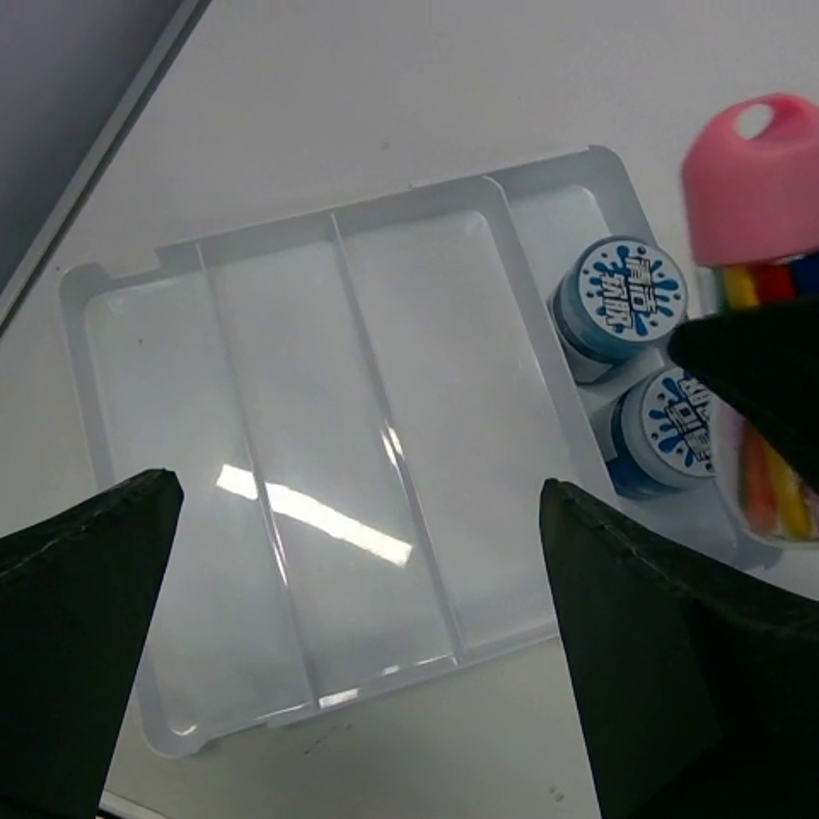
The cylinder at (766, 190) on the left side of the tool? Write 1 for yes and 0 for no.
0
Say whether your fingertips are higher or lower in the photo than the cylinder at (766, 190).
lower
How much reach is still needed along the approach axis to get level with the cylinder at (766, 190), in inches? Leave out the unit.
3.1
